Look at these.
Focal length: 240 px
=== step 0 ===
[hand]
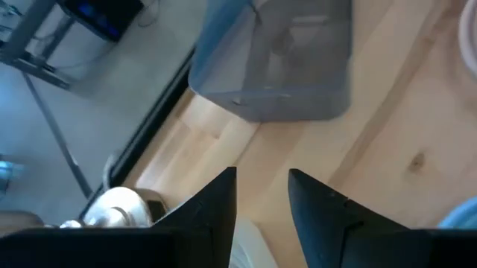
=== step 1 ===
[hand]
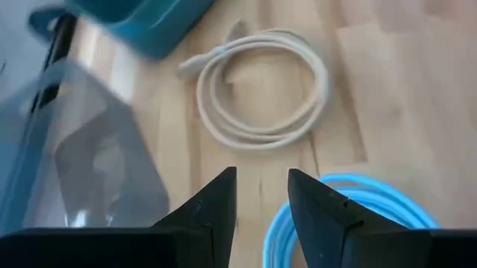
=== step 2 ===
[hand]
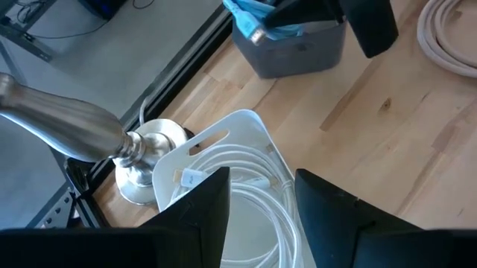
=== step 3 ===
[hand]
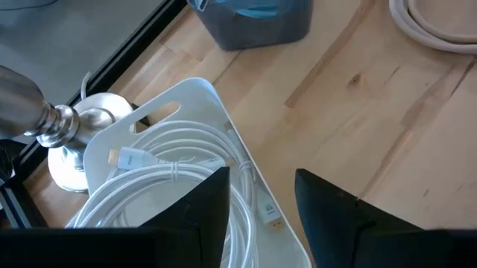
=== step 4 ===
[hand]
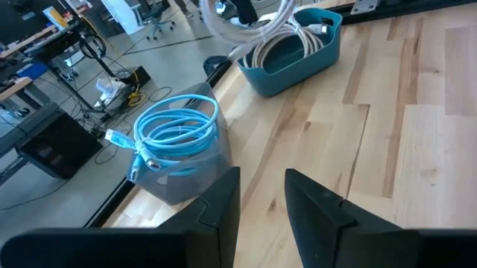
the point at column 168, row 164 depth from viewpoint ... 336 millimetres
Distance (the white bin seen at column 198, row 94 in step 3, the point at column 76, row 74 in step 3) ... 1882 millimetres
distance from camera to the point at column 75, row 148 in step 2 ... 236 millimetres
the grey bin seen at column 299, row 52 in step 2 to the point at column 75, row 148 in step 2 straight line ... 270 millimetres
